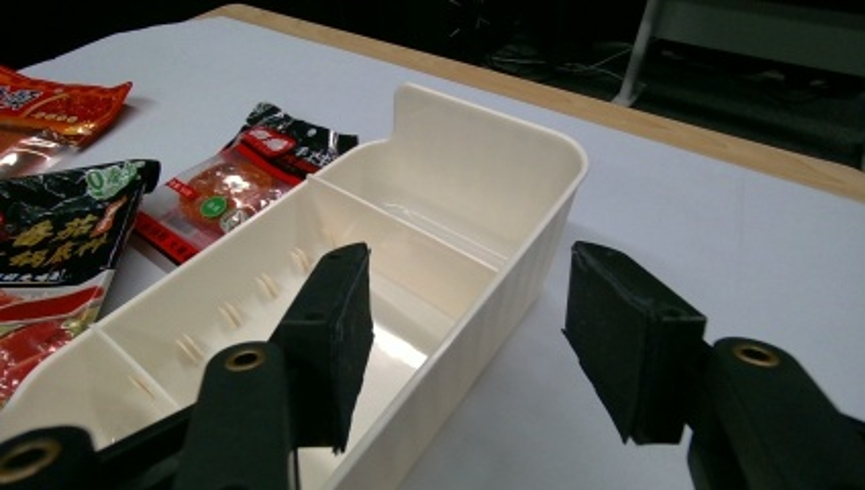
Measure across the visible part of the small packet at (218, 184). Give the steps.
Physical size ≈ 15.3 cm
Opposite edges: (143, 237), (309, 122)
Size in pixels = √((309 − 143)² + (237 − 122)²) = 202 px
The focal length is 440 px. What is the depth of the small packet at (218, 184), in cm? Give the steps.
Distance = focal length × physical size ÷ size in pixels = 440 × 15.3 ÷ 202 = 33.3 cm
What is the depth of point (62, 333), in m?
0.216
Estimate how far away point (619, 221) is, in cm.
30.0
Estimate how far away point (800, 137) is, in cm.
149.6
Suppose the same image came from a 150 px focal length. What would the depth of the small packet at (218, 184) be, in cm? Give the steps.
Distance = focal length × physical size ÷ size in pixels = 150 × 15.3 ÷ 202 = 11.4 cm
